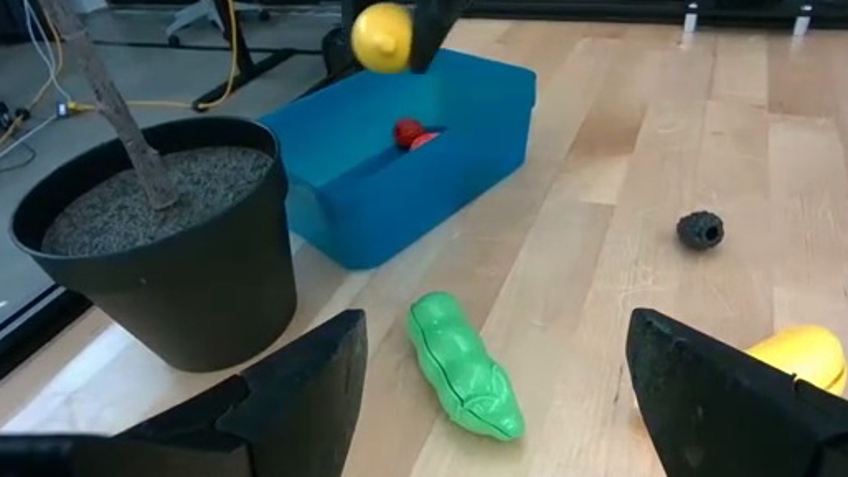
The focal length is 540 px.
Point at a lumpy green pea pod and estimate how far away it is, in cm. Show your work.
Position in the image: (467, 378)
Edge pixels: (434, 388), (489, 356)
Size in pixels = √((489 - 434)² + (388 - 356)²) = 64 px
Real size ≈ 2.9 cm
Distance from the camera = focal length · real size / size in pixels = 540 · 2.9 / 64 = 24.5 cm
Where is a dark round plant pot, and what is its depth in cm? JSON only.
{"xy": [195, 289], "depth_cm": 23.6}
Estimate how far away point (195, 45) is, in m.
3.46
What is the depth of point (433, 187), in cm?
33.9
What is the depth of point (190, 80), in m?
2.97
